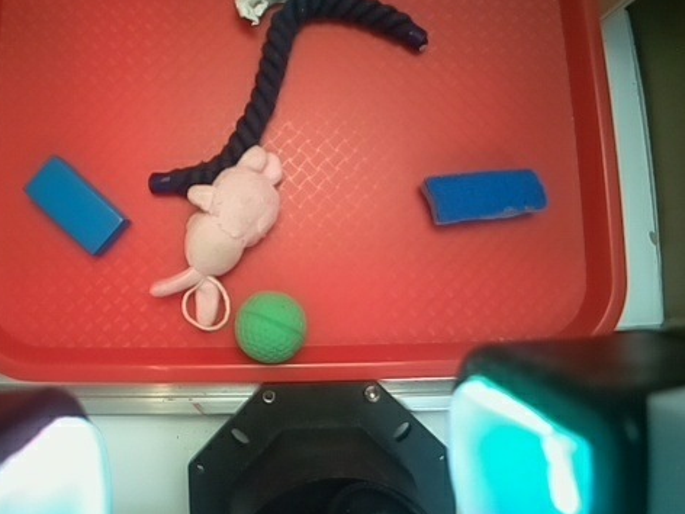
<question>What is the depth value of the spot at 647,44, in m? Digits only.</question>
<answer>0.33</answer>
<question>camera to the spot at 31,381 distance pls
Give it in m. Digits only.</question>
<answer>0.26</answer>
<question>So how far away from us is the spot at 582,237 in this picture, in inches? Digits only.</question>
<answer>13</answer>
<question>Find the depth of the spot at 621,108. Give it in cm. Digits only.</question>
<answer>33</answer>
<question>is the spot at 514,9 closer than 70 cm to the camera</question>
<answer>Yes.</answer>
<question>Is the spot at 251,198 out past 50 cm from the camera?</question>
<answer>No.</answer>
